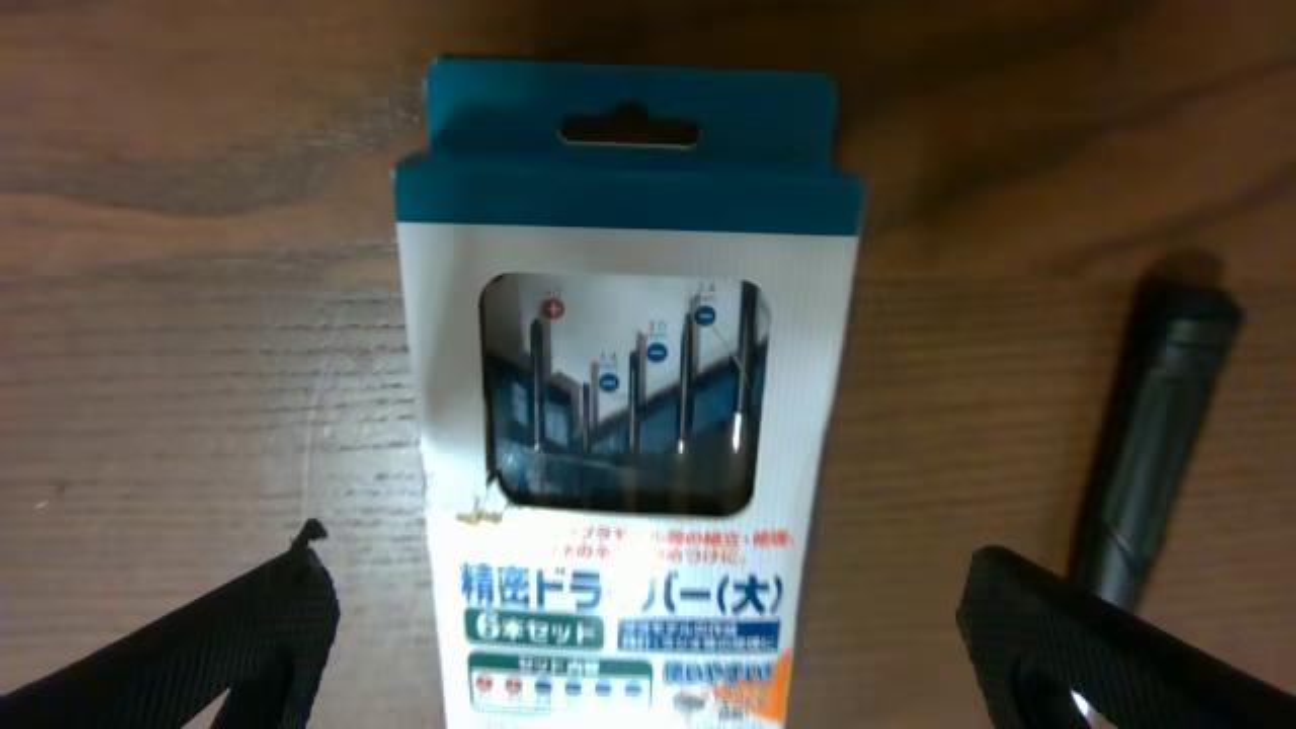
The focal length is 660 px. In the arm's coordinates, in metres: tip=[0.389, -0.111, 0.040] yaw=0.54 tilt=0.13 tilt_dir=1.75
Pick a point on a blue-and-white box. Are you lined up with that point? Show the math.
Blue-and-white box: pixel (630, 406)
Spot straight below the gripper: (634, 495)
Offset right in the image ≈ -0.001 m
Offset up in the image ≈ 0.017 m
Image right, in the arm's axes = (cos(yaw), sin(yaw)) = (cos(0.54), sin(0.54)) = (0.858, 0.514)
Image up, in the arm's axes = (-sin(yaw), cos(yaw)) = (-0.514, 0.858)
Move = offset right × image right + offset up × image up = -0.001 × (0.858, 0.514) + 0.017 × (-0.514, 0.858) = (-0.010, 0.014) m
New position = tip + move = (0.389, -0.111) + (-0.010, 0.014) = (0.379, -0.097) m
Distance to move = √((-0.010)² + 0.014²) = 0.017 m
Lined up (within 0.02 m)? 0.017 < 0.02, so yes
